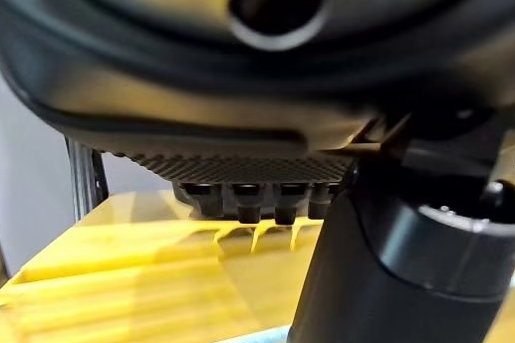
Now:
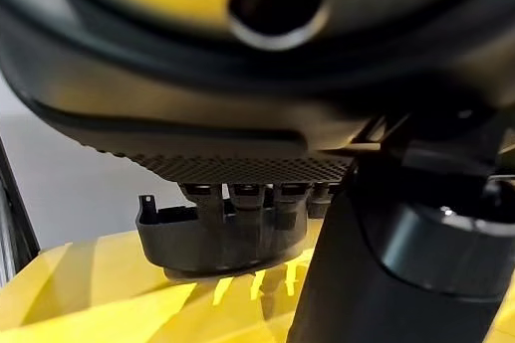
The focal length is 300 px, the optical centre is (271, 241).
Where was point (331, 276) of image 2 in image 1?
on the gripper
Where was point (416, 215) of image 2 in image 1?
on the gripper
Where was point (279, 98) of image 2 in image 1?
on the gripper
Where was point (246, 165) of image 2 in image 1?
on the gripper
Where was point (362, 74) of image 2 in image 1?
on the gripper
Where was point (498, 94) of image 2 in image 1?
on the gripper
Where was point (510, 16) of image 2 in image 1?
on the gripper
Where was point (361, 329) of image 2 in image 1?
on the gripper
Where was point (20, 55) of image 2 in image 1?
on the gripper
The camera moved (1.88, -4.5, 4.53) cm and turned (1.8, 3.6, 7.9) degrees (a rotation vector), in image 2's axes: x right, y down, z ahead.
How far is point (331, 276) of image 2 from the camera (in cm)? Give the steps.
In image 1: it moves with the camera, so can't triangulate
Depth ~ 7.5 cm
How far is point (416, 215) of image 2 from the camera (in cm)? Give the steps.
In image 1: it moves with the camera, so can't triangulate
Depth ~ 5.8 cm
